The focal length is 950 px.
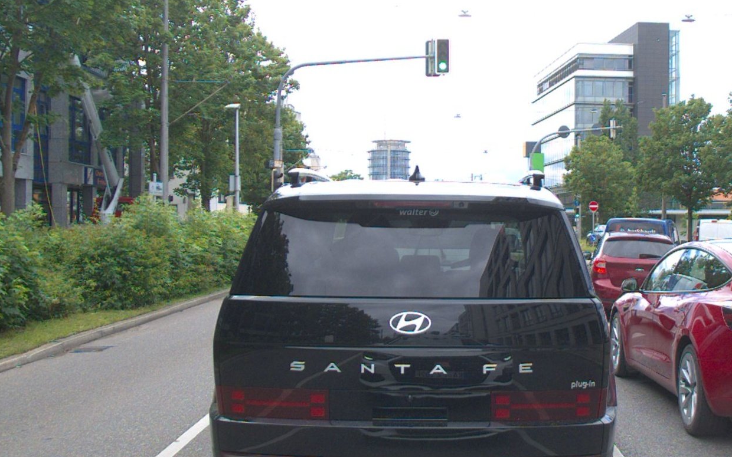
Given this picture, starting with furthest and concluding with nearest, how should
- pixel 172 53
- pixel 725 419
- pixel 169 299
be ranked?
pixel 172 53 > pixel 169 299 > pixel 725 419

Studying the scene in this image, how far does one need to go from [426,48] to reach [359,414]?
2388 centimetres

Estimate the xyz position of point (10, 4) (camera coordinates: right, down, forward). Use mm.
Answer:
(-8889, -5377, 24868)

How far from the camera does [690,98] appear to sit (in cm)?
6471

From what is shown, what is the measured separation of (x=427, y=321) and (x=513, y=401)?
51 centimetres

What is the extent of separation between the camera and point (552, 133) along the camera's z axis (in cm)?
4600

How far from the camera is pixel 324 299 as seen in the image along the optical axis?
12.5 feet

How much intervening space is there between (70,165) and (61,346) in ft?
103

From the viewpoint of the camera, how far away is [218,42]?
150 feet

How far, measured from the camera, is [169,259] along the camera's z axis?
17.8 metres

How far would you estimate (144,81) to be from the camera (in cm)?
4535

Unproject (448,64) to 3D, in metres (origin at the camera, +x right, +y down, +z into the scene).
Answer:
(2.29, -4.35, 26.44)

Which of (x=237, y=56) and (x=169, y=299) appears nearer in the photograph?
(x=169, y=299)

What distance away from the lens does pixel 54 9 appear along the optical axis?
85.5ft

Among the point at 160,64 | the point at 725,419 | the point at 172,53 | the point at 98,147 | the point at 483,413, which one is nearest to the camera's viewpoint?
the point at 483,413

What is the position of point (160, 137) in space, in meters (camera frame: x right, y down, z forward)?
(-8.97, -3.81, 42.88)

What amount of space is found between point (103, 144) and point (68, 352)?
30.0 m

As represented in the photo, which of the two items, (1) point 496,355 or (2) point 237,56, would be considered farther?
(2) point 237,56

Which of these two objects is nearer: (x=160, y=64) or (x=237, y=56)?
(x=160, y=64)

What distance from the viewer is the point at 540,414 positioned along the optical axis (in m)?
3.82

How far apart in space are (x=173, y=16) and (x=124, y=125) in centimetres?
498

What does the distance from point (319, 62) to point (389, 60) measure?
212 centimetres

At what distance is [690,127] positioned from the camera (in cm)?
6242
